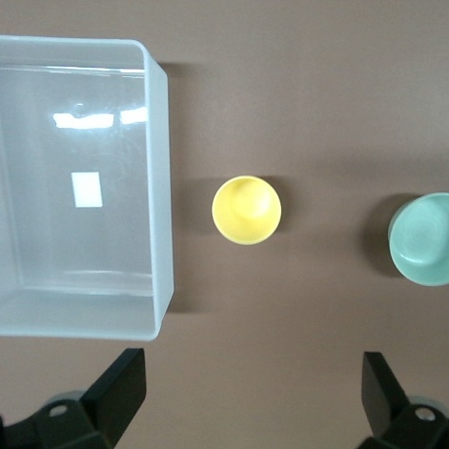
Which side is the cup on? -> Right.
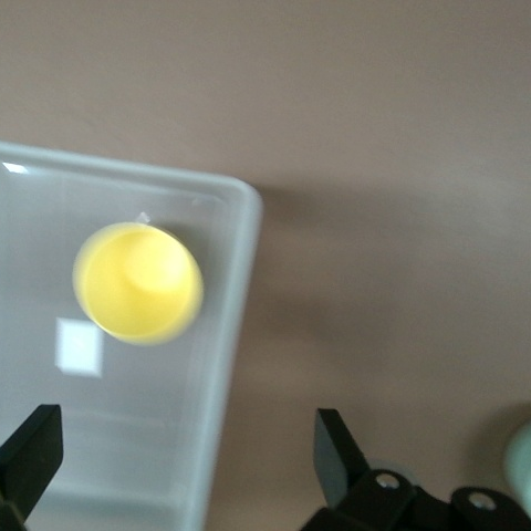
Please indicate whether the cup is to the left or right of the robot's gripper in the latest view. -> Left.
